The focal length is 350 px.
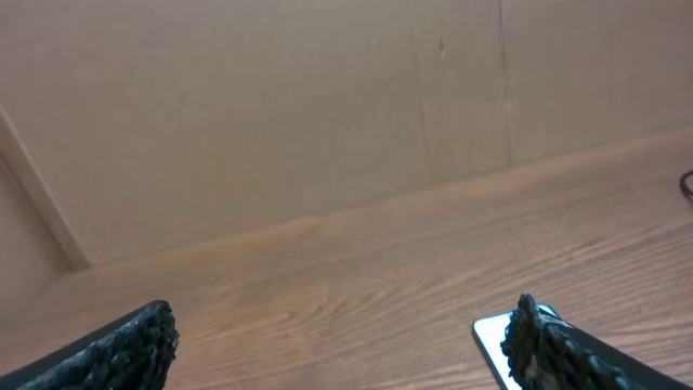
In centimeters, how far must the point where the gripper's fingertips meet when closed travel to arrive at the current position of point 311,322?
32.2

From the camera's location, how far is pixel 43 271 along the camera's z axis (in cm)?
64.5

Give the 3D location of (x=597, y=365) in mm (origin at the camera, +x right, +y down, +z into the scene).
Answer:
(47, 32, 66)

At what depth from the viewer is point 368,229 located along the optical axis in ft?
1.826

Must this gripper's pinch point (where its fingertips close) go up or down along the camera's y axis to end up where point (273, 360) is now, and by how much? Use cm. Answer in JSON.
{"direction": "down", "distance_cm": 13.4}

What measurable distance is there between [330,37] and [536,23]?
333 mm

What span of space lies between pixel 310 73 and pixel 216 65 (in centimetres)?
14.9

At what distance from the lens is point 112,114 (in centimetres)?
57.1

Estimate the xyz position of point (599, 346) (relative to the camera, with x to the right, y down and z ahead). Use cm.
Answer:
(5.1, 3.0, 7.0)

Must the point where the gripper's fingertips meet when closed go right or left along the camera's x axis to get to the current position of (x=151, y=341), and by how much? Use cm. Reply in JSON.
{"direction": "left", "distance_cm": 4.6}

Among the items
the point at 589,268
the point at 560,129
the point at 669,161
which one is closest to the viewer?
the point at 589,268

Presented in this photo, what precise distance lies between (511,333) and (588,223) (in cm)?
42.2

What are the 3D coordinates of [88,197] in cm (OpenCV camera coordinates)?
(-45.9, 0.3, 61.8)

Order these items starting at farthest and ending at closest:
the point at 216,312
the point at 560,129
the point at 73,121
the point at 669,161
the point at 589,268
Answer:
the point at 560,129 → the point at 73,121 → the point at 669,161 → the point at 216,312 → the point at 589,268

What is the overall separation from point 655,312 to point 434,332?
0.190 m

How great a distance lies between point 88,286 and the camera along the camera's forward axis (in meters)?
0.610

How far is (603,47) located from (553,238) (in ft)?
1.251

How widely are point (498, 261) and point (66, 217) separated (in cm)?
71.9

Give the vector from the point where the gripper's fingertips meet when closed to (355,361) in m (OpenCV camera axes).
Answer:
(0.009, 0.123, 0.237)

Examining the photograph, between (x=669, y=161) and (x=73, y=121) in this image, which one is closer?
(x=669, y=161)

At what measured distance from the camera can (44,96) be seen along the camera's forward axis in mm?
556

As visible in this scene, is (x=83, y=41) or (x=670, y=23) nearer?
(x=83, y=41)

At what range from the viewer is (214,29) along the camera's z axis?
0.538m

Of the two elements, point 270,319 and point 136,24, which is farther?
point 136,24

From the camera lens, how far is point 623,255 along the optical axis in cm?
37.5

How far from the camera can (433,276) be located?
41.6 cm

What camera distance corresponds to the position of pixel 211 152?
60.3 centimetres
